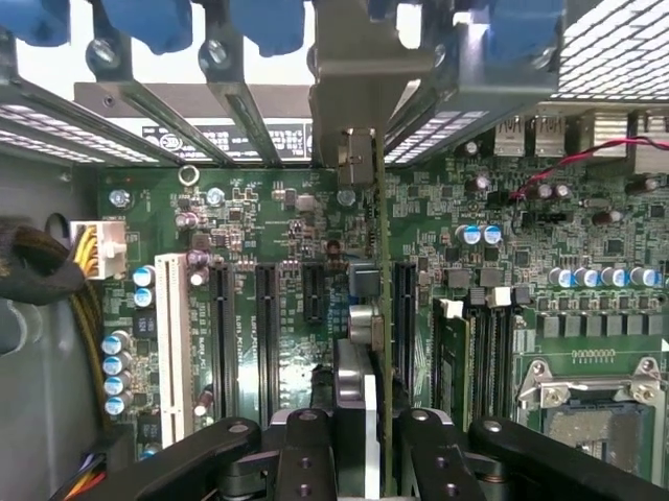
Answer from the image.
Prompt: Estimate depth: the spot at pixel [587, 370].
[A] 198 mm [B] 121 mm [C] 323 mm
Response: [A]

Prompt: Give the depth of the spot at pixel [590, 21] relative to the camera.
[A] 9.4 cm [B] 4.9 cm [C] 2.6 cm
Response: [A]

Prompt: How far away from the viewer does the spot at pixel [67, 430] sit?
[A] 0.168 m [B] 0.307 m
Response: [A]

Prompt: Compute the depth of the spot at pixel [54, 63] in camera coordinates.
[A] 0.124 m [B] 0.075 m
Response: [B]

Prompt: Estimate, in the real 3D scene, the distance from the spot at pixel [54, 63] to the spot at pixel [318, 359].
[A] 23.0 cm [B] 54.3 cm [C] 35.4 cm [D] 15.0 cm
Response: [D]

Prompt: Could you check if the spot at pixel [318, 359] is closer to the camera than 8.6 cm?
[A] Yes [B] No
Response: [B]

